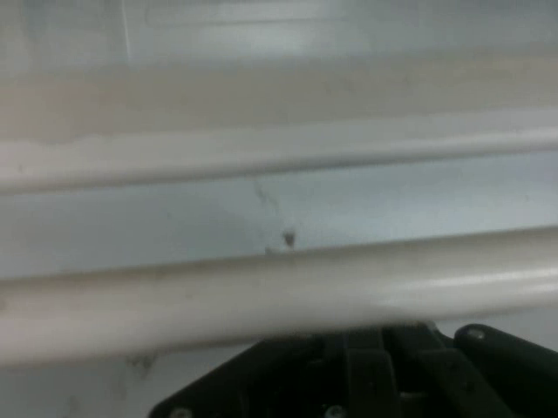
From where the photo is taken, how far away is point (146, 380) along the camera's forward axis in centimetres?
25.3

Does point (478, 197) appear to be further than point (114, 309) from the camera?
Yes

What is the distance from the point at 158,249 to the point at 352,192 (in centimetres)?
10.3

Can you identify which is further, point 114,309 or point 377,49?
point 377,49

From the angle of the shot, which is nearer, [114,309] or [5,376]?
[114,309]

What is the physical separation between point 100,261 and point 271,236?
85 millimetres

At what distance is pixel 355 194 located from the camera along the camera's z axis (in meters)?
0.27

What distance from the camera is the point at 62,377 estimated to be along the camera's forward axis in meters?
0.25

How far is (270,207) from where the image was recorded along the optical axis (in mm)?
269

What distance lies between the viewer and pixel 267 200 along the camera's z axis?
0.885 ft

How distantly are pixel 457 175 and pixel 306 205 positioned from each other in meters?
0.08

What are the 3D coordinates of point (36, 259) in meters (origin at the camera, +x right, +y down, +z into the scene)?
(-0.118, 0.025, 0.258)

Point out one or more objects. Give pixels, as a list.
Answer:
- cream handle bar [279,295]

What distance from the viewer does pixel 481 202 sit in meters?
0.28

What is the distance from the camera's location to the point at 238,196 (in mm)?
269

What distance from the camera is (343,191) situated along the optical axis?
0.897ft

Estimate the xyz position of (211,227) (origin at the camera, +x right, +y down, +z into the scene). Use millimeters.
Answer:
(-34, 10, 266)
